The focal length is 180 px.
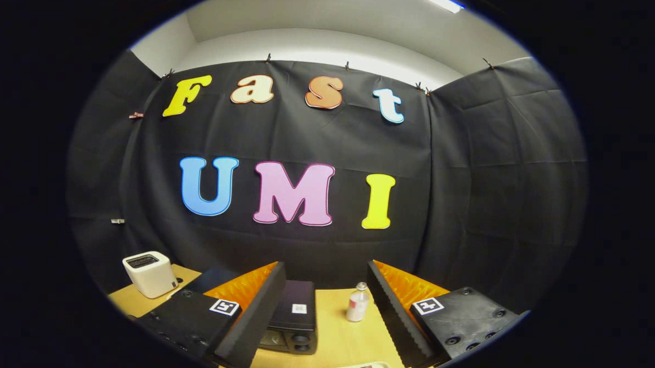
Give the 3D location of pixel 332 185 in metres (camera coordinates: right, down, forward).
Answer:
(0.023, 0.007, 0.801)

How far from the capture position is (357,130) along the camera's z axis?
83.6 cm

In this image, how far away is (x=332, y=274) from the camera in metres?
0.775

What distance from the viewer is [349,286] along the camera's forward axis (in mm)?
788

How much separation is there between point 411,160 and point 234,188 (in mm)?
892

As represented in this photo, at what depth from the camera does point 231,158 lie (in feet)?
2.380

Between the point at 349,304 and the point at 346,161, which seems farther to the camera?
the point at 346,161

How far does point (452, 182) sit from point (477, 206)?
211 millimetres

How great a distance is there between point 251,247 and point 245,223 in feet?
0.414

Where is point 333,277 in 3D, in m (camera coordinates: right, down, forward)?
(0.032, 0.527, 0.775)

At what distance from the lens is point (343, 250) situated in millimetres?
793

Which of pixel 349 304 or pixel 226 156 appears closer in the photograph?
pixel 349 304

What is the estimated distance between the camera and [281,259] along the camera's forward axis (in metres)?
0.738

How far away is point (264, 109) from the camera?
761mm

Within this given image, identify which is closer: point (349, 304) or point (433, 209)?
point (349, 304)

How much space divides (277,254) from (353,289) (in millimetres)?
389

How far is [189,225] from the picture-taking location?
26.04 inches
